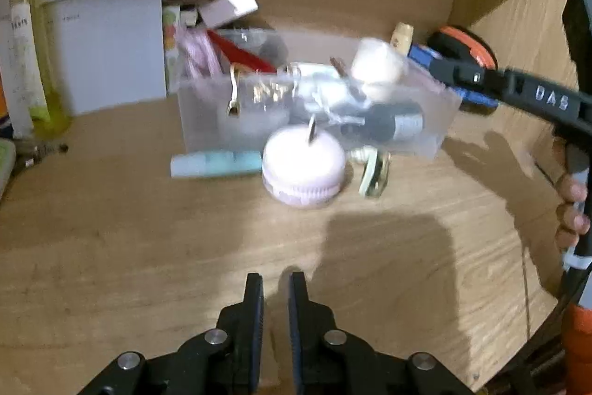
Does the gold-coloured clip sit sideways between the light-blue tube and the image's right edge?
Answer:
yes
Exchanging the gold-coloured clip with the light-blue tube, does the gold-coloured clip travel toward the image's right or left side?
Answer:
left
